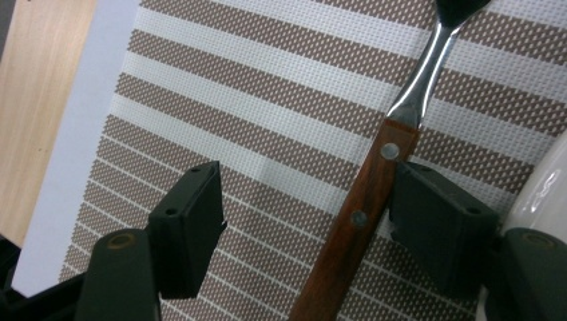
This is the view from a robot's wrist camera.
Prompt: Determine the distance from the spot at pixel (43,50) to the spot at pixel (352,272). Use cm.
Response: 23.6

Prompt: Distance of the spot at pixel (43,50) from the lens, in cm?
Response: 19.3

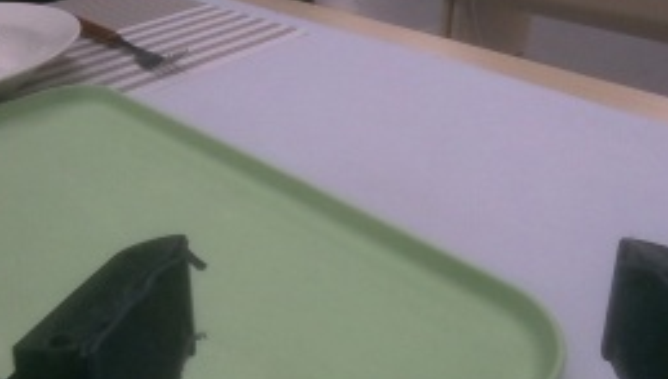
Prompt: Determine the distance from the spot at pixel (638,328) to the spot at pixel (591,194). Use cm.
Response: 25.4

Prompt: Distance of the spot at pixel (591,194) from the lens, in cm?
Response: 32.1

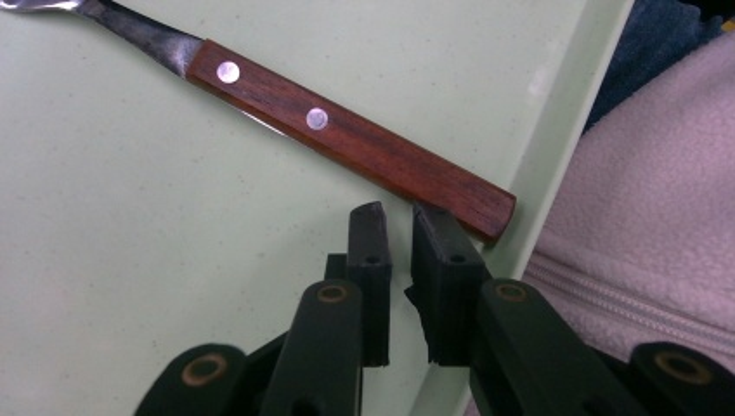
Prompt: Determine the distance from the spot at pixel (335,110) to the spot at pixel (477,155). Use cm.
Response: 5.0

Prompt: Distance of the spot at pixel (477,155) from the lens, in cm?
Response: 12.7

